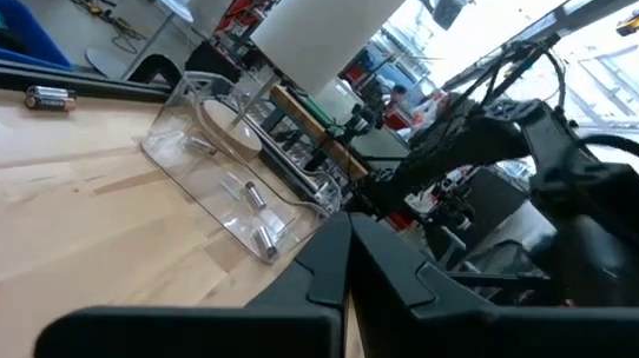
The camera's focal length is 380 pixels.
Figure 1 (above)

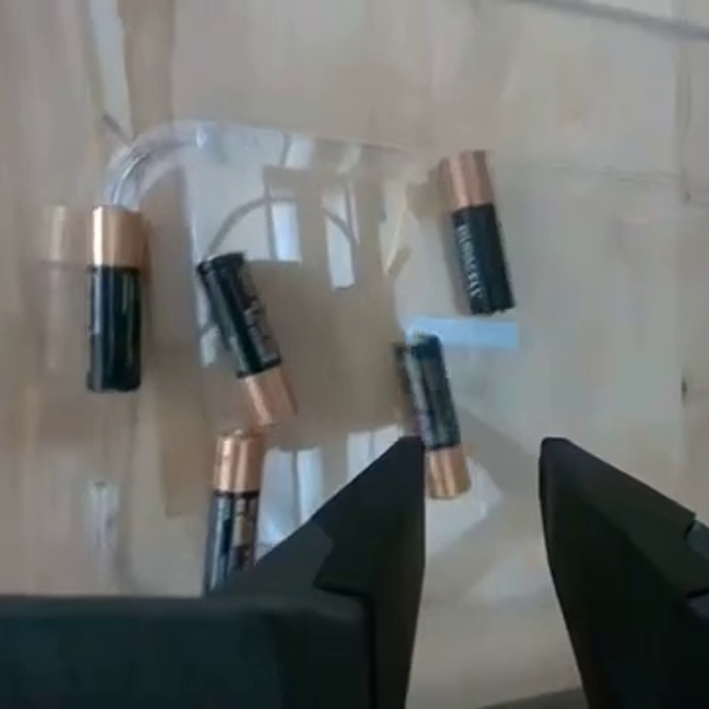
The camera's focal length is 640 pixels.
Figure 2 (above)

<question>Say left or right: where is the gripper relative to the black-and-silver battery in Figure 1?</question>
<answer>Right</answer>
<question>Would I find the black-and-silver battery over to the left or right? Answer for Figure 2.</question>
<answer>Right</answer>
